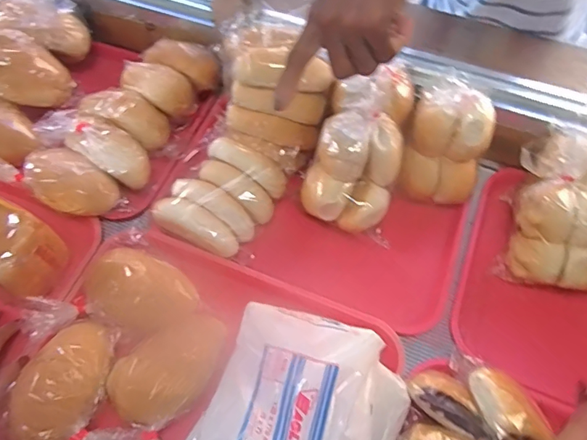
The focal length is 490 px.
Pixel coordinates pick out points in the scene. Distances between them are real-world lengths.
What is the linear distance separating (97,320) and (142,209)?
0.173 m

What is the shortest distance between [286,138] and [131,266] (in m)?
0.273

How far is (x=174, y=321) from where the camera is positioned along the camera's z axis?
0.556 m

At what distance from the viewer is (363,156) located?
1.956 feet

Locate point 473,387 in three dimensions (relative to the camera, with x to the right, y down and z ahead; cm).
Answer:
(18.7, 17.4, 52.1)

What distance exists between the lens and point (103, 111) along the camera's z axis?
0.675 meters

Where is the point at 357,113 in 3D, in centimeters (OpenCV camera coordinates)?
(8.0, -13.4, 61.0)

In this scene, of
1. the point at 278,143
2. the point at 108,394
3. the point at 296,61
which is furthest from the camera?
the point at 278,143

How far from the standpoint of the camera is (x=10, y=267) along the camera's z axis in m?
0.523

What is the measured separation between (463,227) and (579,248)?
0.138 metres

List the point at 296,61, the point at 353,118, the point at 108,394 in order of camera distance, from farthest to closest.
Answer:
1. the point at 353,118
2. the point at 108,394
3. the point at 296,61

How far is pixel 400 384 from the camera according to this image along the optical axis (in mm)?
536

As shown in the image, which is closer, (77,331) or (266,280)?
(77,331)

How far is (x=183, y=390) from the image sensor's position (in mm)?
516

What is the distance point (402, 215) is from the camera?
694mm

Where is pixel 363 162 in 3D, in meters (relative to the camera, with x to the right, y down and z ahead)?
(0.087, -0.071, 0.606)

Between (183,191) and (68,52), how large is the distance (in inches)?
13.03

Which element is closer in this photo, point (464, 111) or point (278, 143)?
point (464, 111)

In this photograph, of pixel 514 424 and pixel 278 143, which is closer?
pixel 514 424

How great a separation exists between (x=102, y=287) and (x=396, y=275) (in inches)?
14.83

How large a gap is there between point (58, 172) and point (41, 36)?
0.811 ft

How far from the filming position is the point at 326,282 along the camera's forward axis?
646 mm

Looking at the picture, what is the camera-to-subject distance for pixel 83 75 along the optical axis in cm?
81.2
